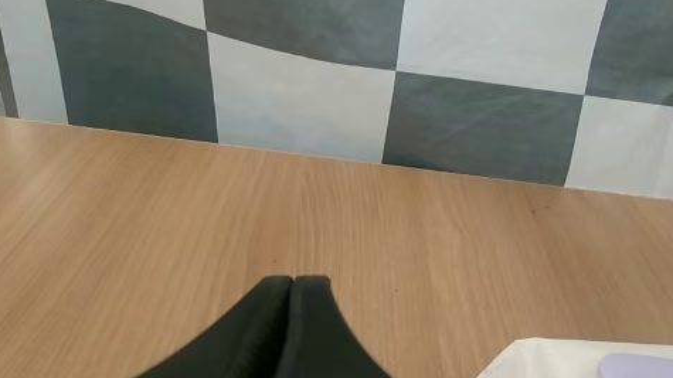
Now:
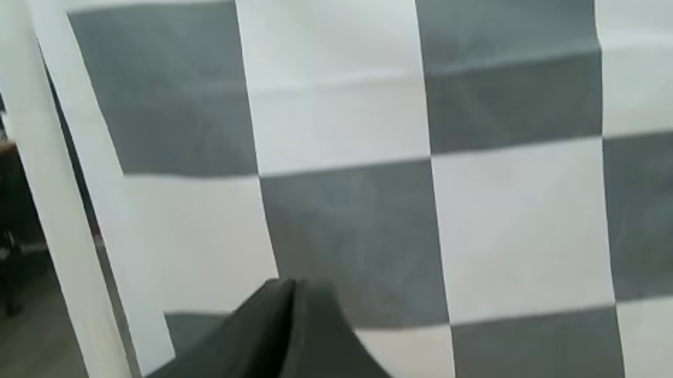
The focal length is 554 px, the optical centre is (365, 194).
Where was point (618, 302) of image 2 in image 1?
[587, 94]
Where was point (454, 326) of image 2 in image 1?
[399, 73]
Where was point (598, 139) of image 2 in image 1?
out of view
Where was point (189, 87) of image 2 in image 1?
out of view
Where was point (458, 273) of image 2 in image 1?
[421, 12]
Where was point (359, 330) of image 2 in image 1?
[287, 54]
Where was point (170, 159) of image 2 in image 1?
out of view
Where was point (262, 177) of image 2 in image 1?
out of view
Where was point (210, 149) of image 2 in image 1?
out of view
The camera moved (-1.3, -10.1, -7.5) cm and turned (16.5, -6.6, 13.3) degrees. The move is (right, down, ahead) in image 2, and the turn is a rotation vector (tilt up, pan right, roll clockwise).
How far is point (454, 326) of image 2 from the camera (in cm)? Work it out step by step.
In image 1: (399, 73)
Lens distortion: small
Corrected for the turn = (399, 73) rotated by (-16.5, 6.6, -13.3) degrees = (452, 221)
Shift in y = 221 − 326 = -105 px
Pixels from centre = 221 − 194 = 27 px
Depth = (focal length × move down − pixels from centre × move ahead) / shift = (554 × (-10.1) − 27 × (-7.5)) / (-105) = (-5595.4 − (-202.5)) / (-105) = -5392.9 / (-105) = 51.4 cm
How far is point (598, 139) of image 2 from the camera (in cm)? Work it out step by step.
In image 1: out of view, so can't triangulate
Depth ≈ 48.8 cm
